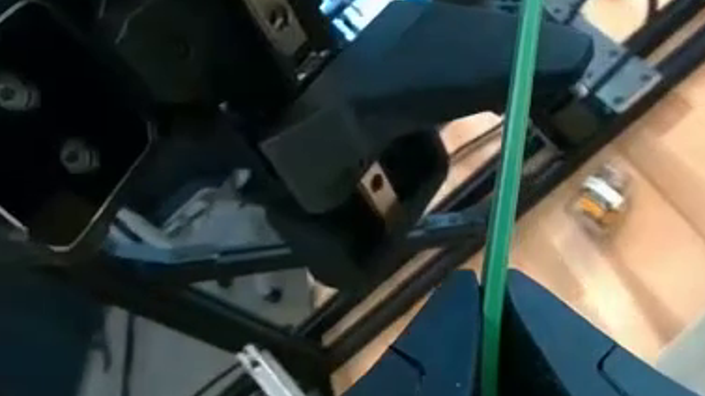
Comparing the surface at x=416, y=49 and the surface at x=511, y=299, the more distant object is the surface at x=416, y=49.
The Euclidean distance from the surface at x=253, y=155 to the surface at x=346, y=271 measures 1.9 inches.
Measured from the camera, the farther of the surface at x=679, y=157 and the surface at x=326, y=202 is the surface at x=679, y=157.
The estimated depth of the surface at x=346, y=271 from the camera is 7.2 inches.
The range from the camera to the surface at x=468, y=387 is 2.6 inches.
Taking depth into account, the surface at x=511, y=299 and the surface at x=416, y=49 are 2.9 inches apart.
